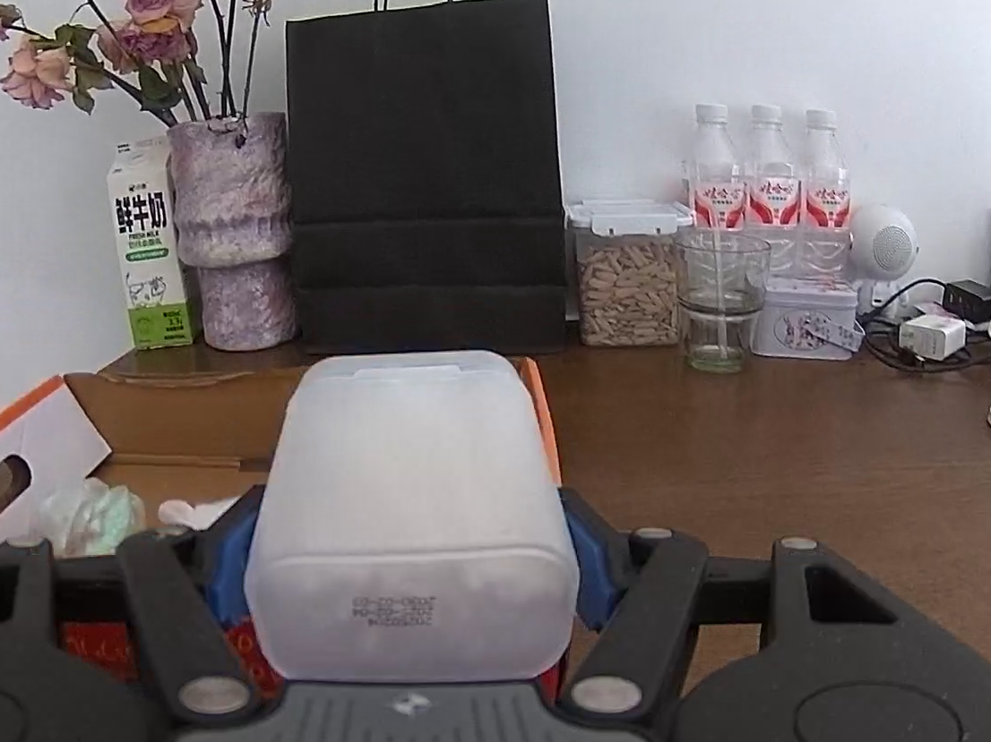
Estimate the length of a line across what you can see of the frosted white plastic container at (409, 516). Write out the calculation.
True size ≈ 4.9 cm
Edge pixels: (256, 522), (564, 514)
Apparent size = sqrt((564 - 256)^2 + (522 - 514)^2) = 308 px
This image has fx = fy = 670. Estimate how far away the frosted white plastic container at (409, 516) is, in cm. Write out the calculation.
Depth = focal length * true size / apparent size = 670 * 4.9 / 308 = 10.7 cm
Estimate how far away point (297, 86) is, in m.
0.59
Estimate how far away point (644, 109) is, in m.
0.62
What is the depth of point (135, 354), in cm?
70.4
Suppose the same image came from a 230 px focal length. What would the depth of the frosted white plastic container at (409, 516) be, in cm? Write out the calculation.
Depth = focal length * true size / apparent size = 230 * 4.9 / 308 = 3.7 cm
